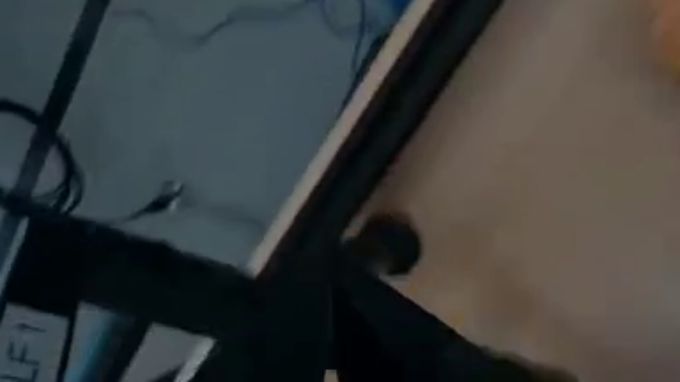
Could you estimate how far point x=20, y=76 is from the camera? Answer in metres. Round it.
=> 1.40
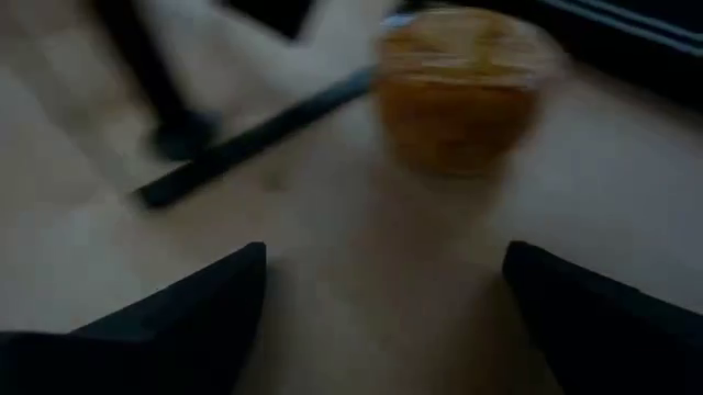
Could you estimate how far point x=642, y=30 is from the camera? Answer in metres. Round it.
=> 0.16
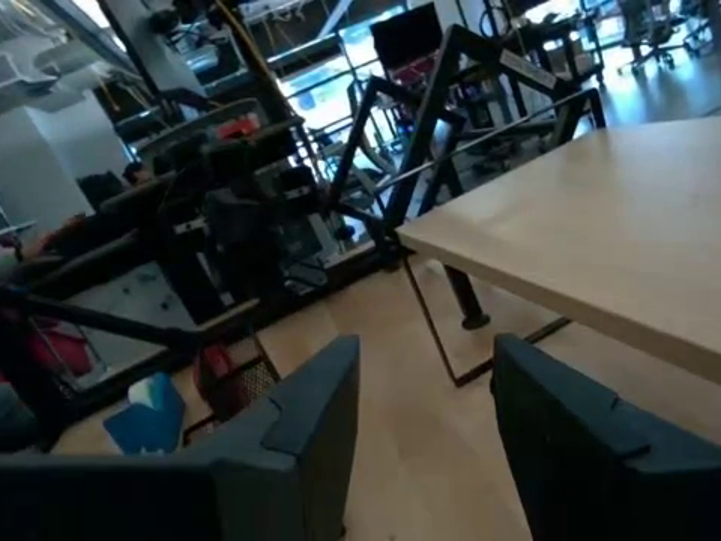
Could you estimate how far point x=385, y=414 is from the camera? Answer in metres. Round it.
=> 0.41
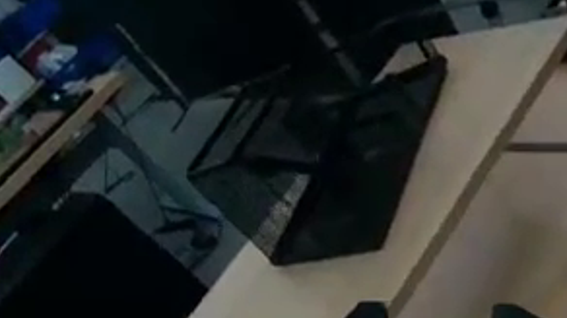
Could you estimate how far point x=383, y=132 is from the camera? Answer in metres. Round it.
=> 0.50
